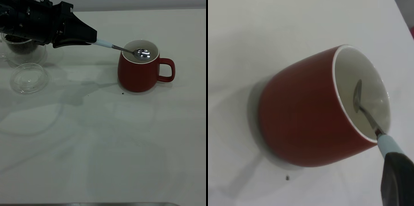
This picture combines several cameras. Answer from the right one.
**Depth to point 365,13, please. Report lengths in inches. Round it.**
It's about 20 inches away.

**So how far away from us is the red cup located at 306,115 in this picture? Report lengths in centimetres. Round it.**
I'd say 21 centimetres.

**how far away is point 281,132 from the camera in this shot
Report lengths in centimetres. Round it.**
Roughly 23 centimetres from the viewpoint.

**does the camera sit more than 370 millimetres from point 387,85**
Yes.

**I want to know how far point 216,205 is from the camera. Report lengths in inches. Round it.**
About 8 inches from the camera.

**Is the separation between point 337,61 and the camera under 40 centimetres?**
Yes.

